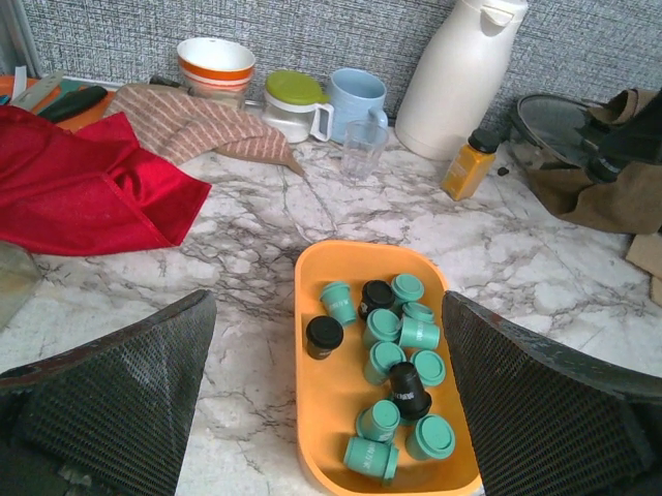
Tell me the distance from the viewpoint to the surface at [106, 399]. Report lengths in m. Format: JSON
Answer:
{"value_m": 0.081}
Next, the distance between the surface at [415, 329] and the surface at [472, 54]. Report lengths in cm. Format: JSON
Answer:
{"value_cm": 41.6}
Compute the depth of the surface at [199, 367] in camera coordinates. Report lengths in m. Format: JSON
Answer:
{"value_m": 0.135}
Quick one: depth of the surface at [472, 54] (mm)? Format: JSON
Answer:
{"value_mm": 572}
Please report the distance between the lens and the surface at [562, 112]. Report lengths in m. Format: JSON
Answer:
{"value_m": 0.763}
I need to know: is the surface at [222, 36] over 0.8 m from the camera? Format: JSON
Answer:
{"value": false}
